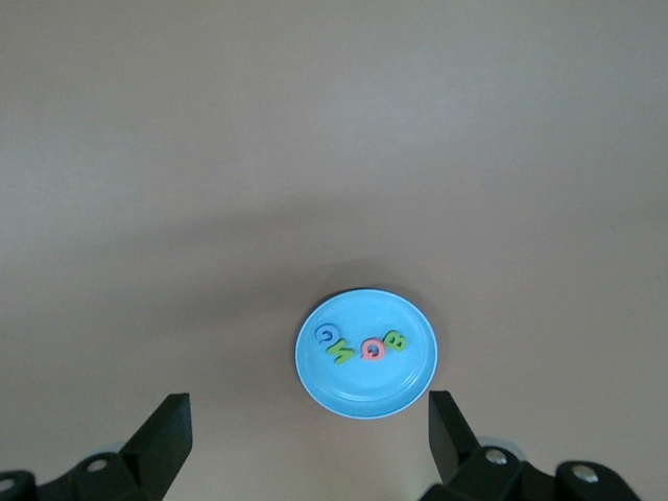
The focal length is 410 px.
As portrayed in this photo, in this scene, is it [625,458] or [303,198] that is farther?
[625,458]

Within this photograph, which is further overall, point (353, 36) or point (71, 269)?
point (71, 269)

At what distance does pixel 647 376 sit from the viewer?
59.3cm

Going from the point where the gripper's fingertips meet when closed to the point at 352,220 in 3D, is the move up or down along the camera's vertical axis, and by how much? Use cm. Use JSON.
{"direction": "up", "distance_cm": 10.2}

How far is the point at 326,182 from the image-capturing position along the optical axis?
532mm

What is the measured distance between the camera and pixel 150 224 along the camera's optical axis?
21.53 inches

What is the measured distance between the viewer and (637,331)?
57.7 cm

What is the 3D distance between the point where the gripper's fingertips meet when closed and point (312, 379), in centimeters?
43.7

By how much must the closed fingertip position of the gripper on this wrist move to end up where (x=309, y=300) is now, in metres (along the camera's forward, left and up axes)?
(0.407, 0.027, -0.008)

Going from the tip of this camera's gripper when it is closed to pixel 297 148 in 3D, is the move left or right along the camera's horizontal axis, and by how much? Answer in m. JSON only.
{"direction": "left", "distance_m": 0.039}

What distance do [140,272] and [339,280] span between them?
27.9cm

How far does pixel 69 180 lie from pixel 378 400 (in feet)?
1.729

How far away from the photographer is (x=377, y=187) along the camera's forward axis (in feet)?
1.749

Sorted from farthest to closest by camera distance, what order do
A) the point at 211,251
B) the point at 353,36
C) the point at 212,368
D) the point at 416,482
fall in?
1. the point at 416,482
2. the point at 212,368
3. the point at 211,251
4. the point at 353,36

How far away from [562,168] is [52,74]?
66.3 centimetres

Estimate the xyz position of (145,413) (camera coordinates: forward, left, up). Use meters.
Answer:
(0.615, 0.293, -0.248)

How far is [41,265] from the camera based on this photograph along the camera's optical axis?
56.1 cm

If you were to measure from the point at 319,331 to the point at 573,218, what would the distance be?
0.378 m

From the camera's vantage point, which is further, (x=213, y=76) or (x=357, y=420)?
(x=357, y=420)

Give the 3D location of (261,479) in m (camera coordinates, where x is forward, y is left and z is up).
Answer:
(0.642, 0.120, -0.364)

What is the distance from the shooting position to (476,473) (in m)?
0.098

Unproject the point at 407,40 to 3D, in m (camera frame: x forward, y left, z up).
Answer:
(0.490, -0.087, 0.259)

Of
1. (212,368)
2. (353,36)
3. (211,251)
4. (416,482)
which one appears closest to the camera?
(353,36)

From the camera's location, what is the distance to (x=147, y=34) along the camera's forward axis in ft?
1.615

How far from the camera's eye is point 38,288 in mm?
569

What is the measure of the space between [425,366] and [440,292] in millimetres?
109

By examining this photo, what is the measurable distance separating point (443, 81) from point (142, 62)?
0.376m
